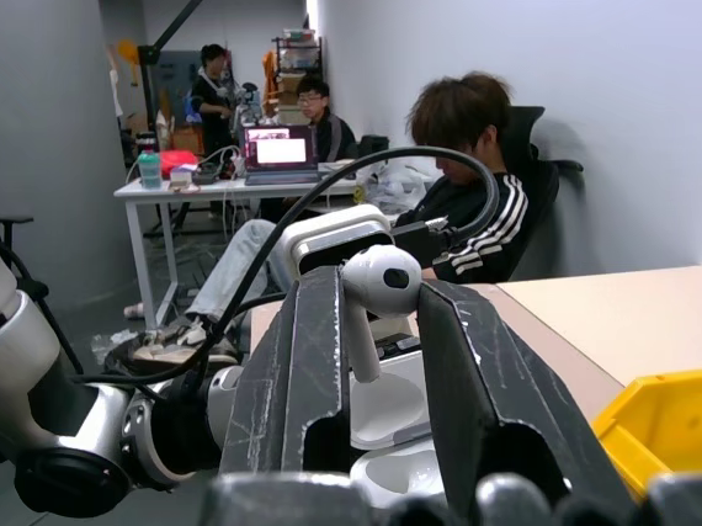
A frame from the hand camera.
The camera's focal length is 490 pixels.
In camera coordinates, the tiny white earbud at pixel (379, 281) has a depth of 10.1 cm.
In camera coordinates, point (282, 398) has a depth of 6.1 cm.
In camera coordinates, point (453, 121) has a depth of 104.7 cm.
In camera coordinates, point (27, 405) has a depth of 27.9 cm.
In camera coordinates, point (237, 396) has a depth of 6.4 cm.
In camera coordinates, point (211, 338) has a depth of 29.0 cm.
